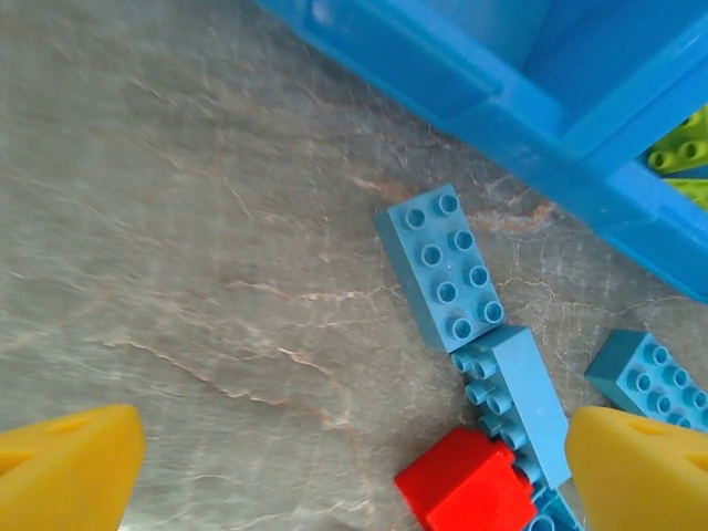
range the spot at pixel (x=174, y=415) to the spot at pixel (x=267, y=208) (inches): 3.4
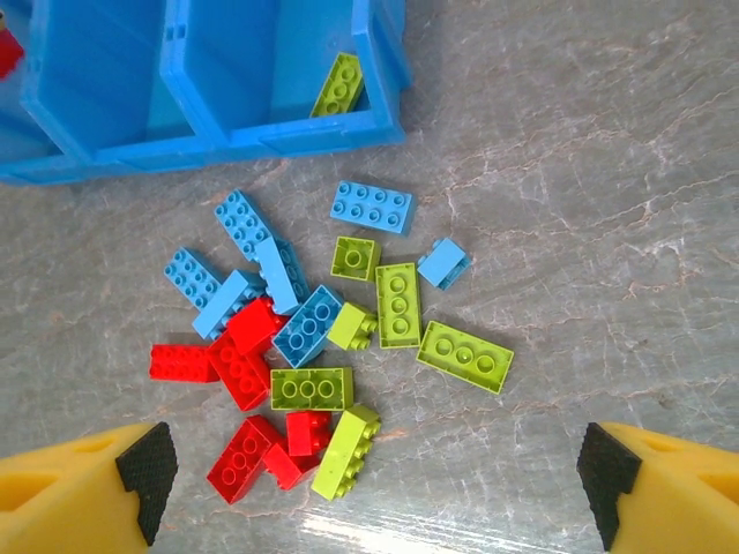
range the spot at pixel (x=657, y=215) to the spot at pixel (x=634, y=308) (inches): 2.6
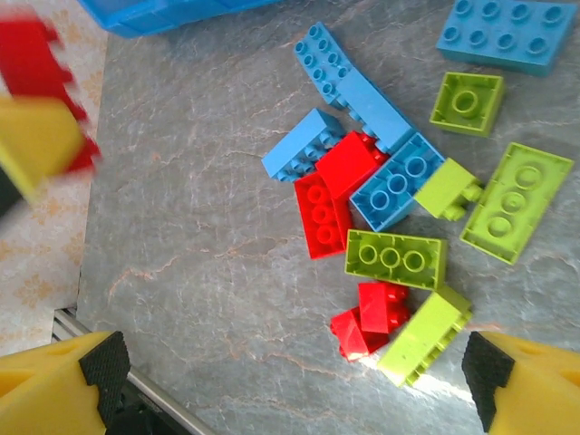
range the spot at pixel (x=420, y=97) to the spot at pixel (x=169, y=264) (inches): 12.7
